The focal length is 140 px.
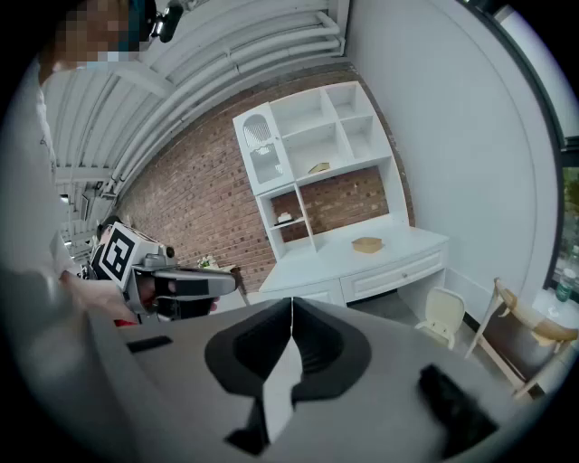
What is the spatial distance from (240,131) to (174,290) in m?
1.103

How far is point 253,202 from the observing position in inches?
49.55

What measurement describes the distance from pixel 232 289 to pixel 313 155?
115.1 centimetres

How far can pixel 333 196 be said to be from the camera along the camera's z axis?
3.789ft

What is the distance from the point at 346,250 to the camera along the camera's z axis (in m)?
0.805

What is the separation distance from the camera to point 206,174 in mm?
1277

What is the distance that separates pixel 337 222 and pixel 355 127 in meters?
0.809

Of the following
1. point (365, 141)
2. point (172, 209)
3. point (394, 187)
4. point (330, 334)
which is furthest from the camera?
point (172, 209)

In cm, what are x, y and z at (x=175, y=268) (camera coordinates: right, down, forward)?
(-17.3, 5.4, 16.1)

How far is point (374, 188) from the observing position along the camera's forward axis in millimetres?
1086

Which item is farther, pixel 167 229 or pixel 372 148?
pixel 167 229

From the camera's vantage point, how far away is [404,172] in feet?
3.307

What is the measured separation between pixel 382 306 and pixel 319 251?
87.3 centimetres

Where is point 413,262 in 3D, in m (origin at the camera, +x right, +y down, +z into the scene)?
(0.571, 0.148, 0.508)

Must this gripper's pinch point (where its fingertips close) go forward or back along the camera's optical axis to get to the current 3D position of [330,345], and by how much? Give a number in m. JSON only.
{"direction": "back", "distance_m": 0.046}

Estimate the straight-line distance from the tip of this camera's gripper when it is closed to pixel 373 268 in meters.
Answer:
0.578

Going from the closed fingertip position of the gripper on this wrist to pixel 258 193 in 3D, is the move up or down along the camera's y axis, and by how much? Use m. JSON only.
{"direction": "up", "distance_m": 0.318}

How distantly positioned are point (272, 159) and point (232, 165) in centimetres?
61.3

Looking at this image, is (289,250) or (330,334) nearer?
(330,334)

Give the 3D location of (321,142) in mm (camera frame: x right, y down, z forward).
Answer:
(243, -741, 1005)

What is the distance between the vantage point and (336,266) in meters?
0.657

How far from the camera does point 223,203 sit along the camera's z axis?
1.310 meters

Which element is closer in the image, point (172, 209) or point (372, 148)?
point (372, 148)

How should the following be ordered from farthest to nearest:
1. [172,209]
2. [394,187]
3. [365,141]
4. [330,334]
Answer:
1. [172,209]
2. [365,141]
3. [394,187]
4. [330,334]

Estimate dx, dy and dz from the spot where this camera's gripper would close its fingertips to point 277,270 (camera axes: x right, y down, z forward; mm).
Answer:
(-89, 198, 737)

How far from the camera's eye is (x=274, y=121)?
0.792 m

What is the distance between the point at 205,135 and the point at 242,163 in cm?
65.3
